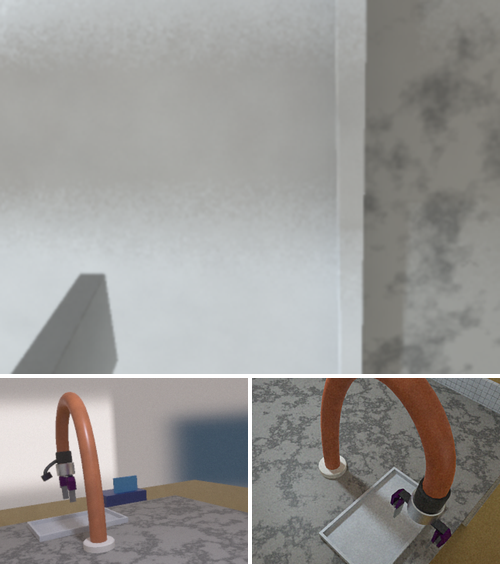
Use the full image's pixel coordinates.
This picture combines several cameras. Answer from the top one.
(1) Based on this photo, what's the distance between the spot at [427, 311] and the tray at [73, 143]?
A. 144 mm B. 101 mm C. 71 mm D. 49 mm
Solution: A.
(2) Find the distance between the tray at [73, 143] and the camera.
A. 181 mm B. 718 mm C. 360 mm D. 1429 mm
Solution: A.
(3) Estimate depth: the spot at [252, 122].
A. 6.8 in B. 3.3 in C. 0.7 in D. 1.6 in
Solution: A.
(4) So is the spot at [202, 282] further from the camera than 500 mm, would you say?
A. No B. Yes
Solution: A.
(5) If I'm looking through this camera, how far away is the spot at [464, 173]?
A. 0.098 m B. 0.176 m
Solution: B.
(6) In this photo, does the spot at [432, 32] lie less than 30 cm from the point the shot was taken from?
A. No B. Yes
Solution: B.
